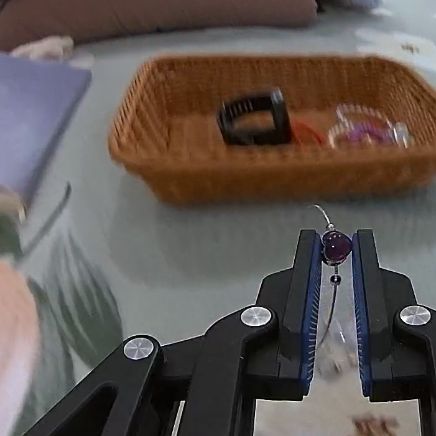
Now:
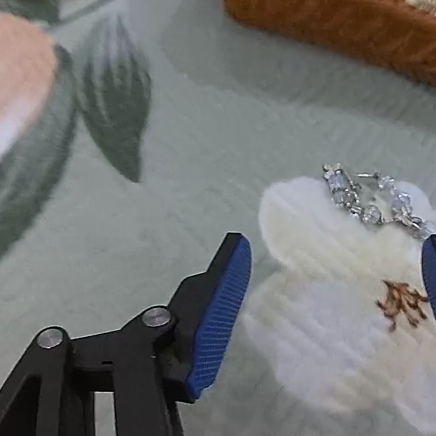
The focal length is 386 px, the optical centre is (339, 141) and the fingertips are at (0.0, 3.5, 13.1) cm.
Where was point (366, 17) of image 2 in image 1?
[277, 178]
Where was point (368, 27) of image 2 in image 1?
[283, 182]
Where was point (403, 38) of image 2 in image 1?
[321, 178]
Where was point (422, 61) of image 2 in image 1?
[347, 186]
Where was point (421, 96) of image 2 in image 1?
[356, 217]
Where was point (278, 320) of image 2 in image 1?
out of view
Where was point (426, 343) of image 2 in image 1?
out of view
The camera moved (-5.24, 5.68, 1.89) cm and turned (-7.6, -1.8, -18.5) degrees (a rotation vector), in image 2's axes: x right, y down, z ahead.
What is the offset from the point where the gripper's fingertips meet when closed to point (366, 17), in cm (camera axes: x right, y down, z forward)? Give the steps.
In image 1: (277, 178)
Lens distortion: small
Corrected for the turn = (277, 178) rotated by (7.6, 1.8, 18.5) degrees = (289, 108)
Disparity in y = 108 - 17 = 91 px
Pixels from centre = 108 - 141 = -33 px
Depth = (focal length · move down - pixels from centre · move ahead) / disparity = (386 · 5.68 - (-33) · 1.89) / 91 = (2192.48 - (-62.37)) / 91 = 2254.85 / 91 = 24.8 cm
Right of the camera ≈ 1.7 cm
Down from the camera ≈ -8.3 cm
From the fingertips = (right, down, depth) - fingertips = (1.7, -8.3, 24.8) - (0.0, 3.5, 13.1) = (1.7, -11.8, 11.7) cm
If I closed now, would that point be between the fingertips? no
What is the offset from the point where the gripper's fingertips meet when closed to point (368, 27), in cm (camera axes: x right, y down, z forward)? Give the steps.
In image 1: (283, 182)
Lens distortion: small
Corrected for the turn = (283, 182) rotated by (7.6, 1.8, 18.5) degrees = (293, 114)
Disparity in y = 114 - 27 = 87 px
Pixels from centre = 114 - 141 = -27 px
Depth = (focal length · move down - pixels from centre · move ahead) / disparity = (386 · 5.68 - (-27) · 1.89) / 87 = (2192.48 - (-51.03)) / 87 = 2243.51 / 87 = 25.8 cm
Right of the camera ≈ 2.0 cm
Down from the camera ≈ -7.9 cm
From the fingertips = (right, down, depth) - fingertips = (2.0, -7.9, 25.8) - (0.0, 3.5, 13.1) = (2.0, -11.4, 12.7) cm
If I closed now, would that point be between the fingertips? no
